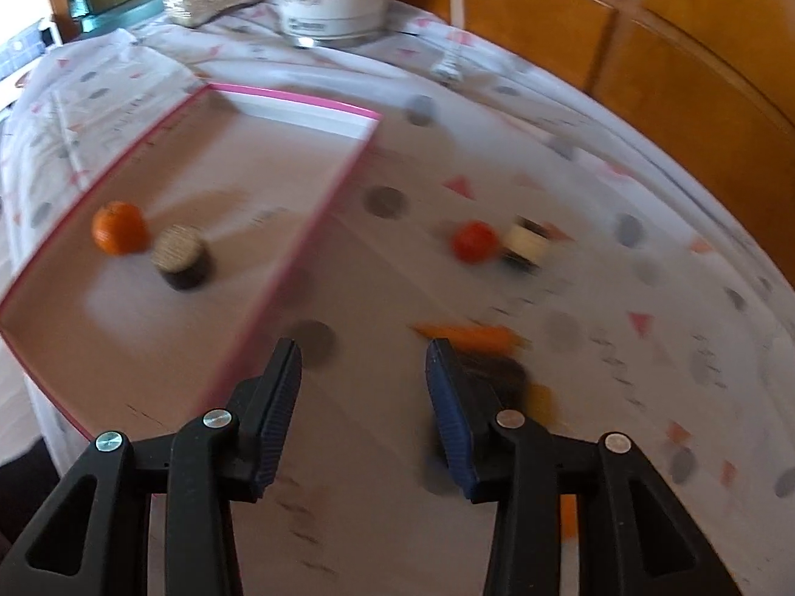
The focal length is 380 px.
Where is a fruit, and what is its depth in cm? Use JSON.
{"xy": [119, 231], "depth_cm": 21.7}
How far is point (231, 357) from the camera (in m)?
0.17
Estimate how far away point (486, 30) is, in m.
0.42
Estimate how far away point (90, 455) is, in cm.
5.6
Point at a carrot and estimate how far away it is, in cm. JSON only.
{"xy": [500, 340], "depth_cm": 19.9}
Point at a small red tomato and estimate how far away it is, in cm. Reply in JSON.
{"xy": [477, 242], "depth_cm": 23.8}
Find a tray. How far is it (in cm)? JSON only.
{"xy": [129, 354], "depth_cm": 19.3}
